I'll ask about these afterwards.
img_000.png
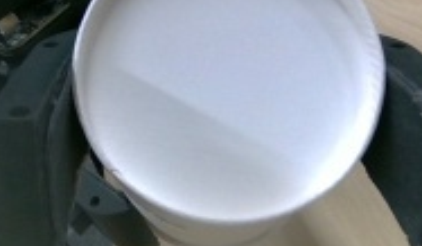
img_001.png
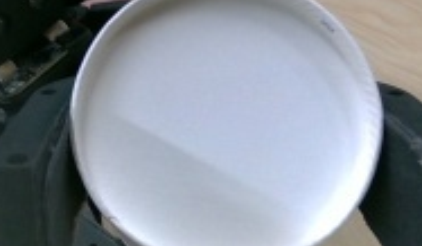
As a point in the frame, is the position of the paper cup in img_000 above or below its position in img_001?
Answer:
above
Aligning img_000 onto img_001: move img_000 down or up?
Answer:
down
